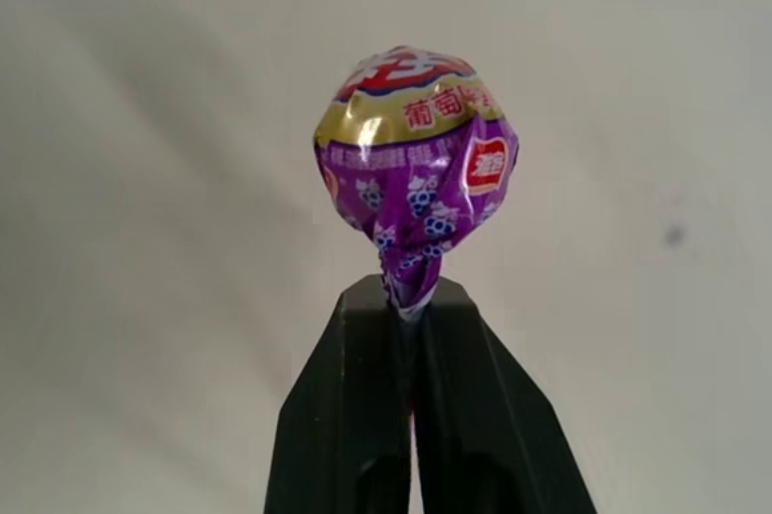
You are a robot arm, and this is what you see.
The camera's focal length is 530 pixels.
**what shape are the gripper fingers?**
They are long and angular, tapering to narrower blunt tips.

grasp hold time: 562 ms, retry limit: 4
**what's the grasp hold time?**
562 ms

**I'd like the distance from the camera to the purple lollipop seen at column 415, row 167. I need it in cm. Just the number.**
7.0

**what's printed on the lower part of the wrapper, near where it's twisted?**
Small bunches of blue grapes are printed there.

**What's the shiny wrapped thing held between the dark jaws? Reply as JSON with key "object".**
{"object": "lollipop"}

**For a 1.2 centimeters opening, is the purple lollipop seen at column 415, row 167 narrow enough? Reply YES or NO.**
NO

